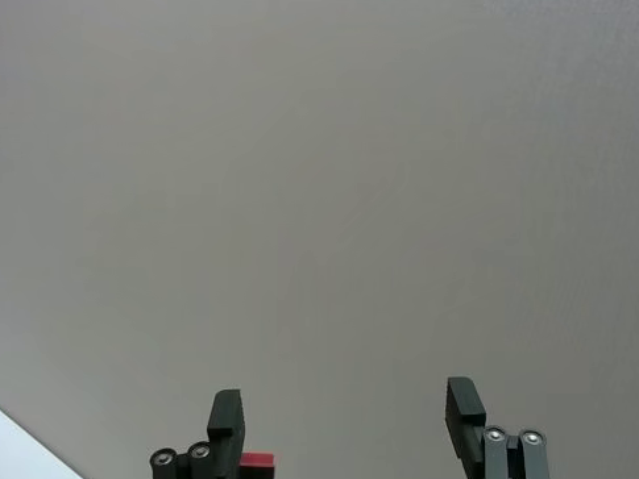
Quick one: depth of point [228, 228]? Answer in a sentence.
=> Relative to the camera, point [228, 228] sits at a depth of 362 mm.
Depth estimate for point [525, 82], please. Answer in a sentence.
=> The scene depth at point [525, 82] is 274 mm.
How far is point [90, 332] from me, looking through this camera? Answer in a sentence.
=> The distance between the lens and point [90, 332] is 418 mm.
Is point [615, 211] in front of point [161, 470], as seen from the camera? Answer yes or no.
=> no
Which lies at the greater depth: point [327, 195] or point [148, 294]? Answer in a sentence.
=> Comparing point [148, 294] and point [327, 195], the more distant object is point [148, 294].
How long would a straight line from point [525, 82] to point [148, 294] be? Answer in a sentence.
=> The vector from point [525, 82] to point [148, 294] has a length of 294 mm.
